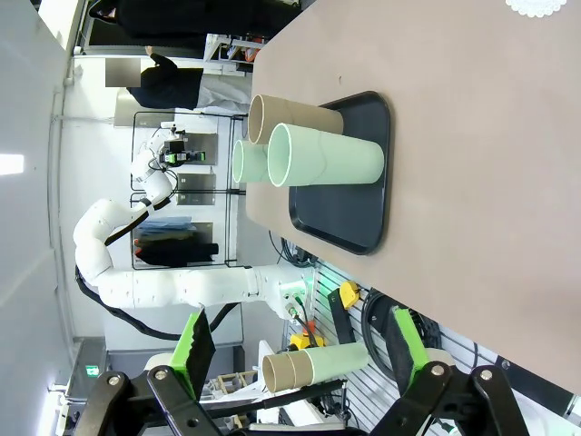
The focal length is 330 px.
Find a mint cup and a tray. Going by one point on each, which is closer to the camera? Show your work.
Mint cup: at (305, 156), depth ≈ 41.1 cm
Tray: at (346, 215), depth ≈ 57.2 cm
Depths: 41.1 < 57.2
Closer to the camera: mint cup
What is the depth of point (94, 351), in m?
3.620
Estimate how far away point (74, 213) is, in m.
3.486
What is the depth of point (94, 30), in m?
3.232
